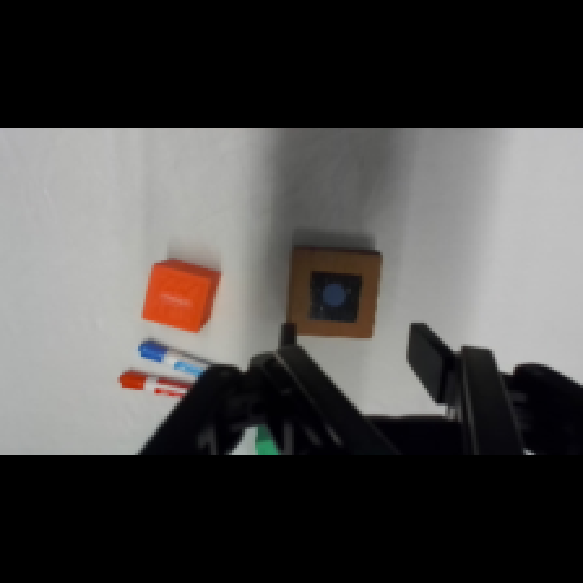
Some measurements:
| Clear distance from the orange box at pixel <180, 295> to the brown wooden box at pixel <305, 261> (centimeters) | 7 |
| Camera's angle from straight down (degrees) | 10 |
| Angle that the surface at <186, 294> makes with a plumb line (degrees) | 89 |
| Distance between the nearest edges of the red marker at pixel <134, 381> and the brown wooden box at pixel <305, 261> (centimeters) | 14 |
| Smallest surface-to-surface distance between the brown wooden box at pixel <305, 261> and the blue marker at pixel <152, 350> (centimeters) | 11 |
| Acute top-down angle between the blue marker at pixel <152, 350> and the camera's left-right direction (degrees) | 24 |
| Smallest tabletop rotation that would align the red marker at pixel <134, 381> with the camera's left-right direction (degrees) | 15 |
